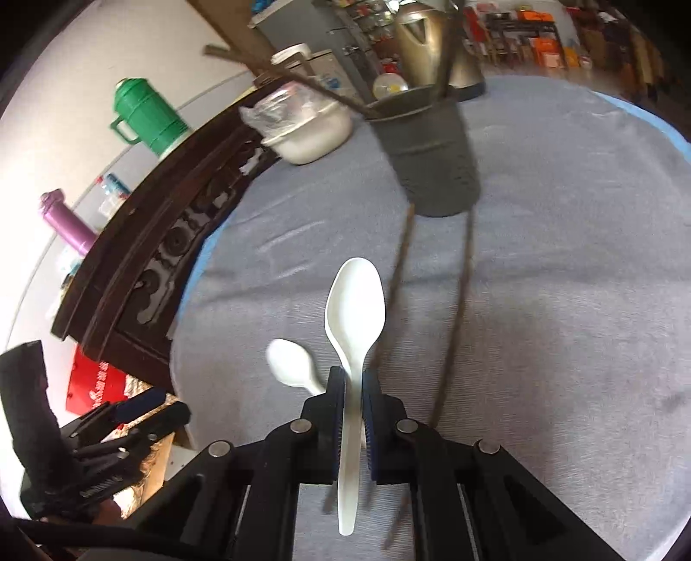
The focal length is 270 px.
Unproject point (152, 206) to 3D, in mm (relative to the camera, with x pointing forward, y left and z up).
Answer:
(375, 371, 187)

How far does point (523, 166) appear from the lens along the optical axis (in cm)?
19.6

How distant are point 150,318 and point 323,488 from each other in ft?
1.455

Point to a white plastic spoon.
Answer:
(355,302)

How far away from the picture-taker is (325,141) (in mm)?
408

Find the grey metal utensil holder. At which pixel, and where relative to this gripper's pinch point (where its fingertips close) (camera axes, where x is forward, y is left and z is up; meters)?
[432,151], offset (0.036, -0.060, 0.149)

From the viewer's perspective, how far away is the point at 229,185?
1.734ft

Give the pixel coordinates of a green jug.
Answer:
(147,117)

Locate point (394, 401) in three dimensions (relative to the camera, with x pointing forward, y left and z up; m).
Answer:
(0.103, -0.018, -0.040)

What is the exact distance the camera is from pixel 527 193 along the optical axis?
179 millimetres

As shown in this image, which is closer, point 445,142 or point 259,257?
point 445,142

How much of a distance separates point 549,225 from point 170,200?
584 millimetres

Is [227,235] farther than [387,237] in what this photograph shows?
Yes

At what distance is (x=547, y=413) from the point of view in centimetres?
10.2

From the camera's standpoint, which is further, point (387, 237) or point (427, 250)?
point (387, 237)

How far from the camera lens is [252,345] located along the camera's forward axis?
239 mm

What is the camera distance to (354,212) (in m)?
0.275

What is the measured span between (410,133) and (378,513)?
0.241m

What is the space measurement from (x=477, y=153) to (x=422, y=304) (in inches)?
8.06

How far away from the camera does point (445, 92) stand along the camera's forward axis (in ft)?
0.426
